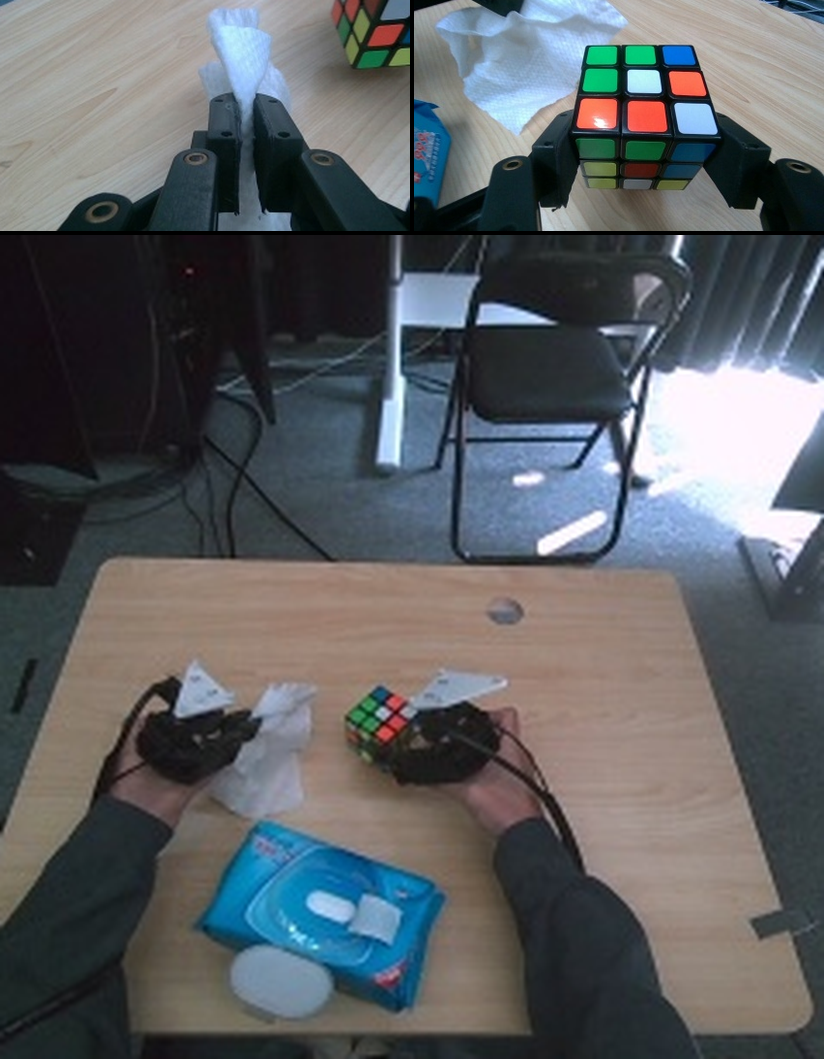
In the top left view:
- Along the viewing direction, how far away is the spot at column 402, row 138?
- 6.8 inches
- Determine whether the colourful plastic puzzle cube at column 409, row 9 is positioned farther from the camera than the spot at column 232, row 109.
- yes
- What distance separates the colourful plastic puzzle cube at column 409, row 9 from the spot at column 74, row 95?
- 9.2 inches
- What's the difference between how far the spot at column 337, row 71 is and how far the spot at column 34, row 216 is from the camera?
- 1.2 inches
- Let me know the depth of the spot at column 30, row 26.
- 11.1 inches
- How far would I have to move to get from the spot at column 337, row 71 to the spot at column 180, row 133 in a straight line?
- 5.2 inches
